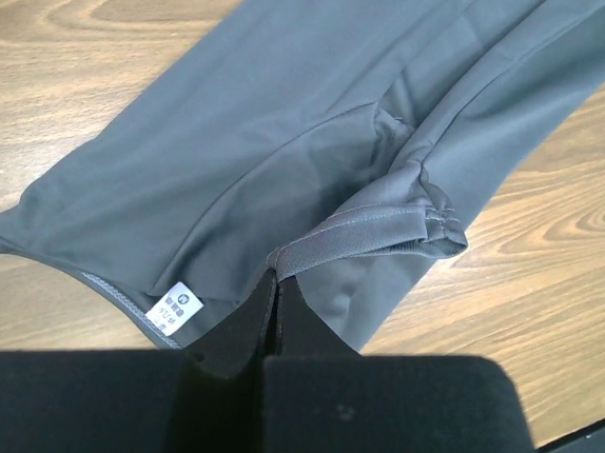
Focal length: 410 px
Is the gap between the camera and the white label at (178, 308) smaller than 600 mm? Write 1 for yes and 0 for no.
1
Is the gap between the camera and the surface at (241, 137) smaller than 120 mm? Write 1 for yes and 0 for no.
0
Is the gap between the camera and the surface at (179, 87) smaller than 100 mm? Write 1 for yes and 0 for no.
0
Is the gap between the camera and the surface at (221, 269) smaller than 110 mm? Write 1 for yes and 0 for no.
0
